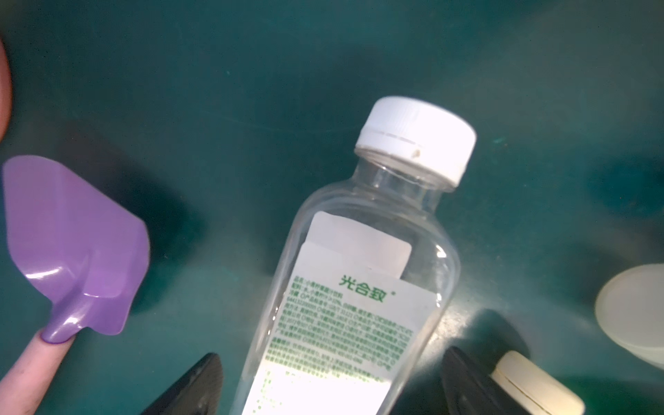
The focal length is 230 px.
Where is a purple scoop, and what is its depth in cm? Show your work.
Location: (77, 241)
Edges: (67, 168), (91, 328)
Apparent size = √((91 - 67)² + (328 - 168)²) = 162 px
Actual size ≈ 8.9 cm
Depth = focal length × actual size / apparent size = 230 × 8.9 / 162 = 12.6 cm
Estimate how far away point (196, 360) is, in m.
0.149
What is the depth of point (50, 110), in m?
0.121
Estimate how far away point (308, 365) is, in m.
0.092
